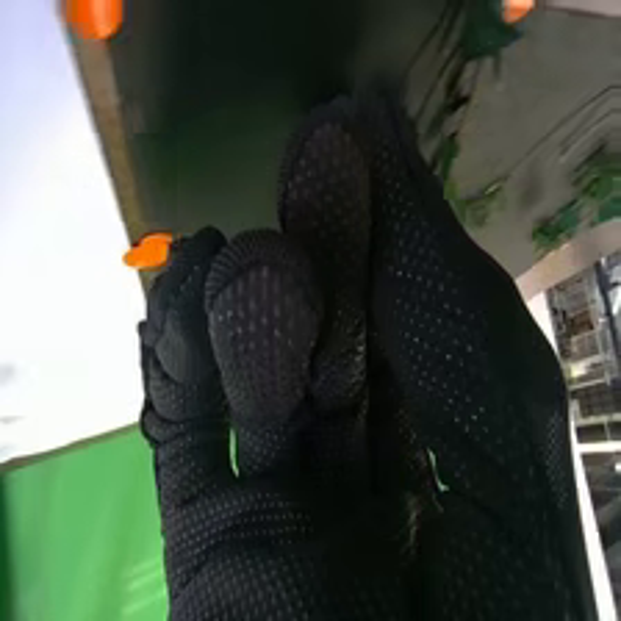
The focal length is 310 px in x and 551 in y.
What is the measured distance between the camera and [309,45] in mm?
88

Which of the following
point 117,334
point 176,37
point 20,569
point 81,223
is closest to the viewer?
point 176,37

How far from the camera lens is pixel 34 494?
1.035m

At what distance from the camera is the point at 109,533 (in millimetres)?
1027

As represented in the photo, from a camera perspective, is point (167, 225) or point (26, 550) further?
point (26, 550)

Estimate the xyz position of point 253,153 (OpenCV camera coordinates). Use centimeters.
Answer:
(-2.1, -3.1, 11.0)

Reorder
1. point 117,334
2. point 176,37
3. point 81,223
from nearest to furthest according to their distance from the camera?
point 176,37
point 81,223
point 117,334

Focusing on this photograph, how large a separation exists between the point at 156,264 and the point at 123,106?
61 mm

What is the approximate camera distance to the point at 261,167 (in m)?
0.116

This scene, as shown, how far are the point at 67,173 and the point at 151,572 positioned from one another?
1.151 m

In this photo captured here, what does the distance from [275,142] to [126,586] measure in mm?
1205

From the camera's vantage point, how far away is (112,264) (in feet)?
0.436

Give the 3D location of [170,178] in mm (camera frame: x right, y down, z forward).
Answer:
(-49, -25, 108)

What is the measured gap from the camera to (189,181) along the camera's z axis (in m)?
0.111

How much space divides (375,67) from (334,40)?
0.057 feet

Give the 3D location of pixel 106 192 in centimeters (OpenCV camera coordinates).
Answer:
(-7.0, -2.2, 10.5)

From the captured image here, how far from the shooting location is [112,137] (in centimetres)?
9.1

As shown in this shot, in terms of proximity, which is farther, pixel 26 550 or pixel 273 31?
pixel 26 550

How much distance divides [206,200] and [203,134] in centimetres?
2.3

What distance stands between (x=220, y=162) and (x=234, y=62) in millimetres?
27

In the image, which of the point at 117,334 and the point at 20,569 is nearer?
the point at 117,334

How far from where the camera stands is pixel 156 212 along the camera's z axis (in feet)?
0.384

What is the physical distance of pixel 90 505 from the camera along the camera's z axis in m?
1.037
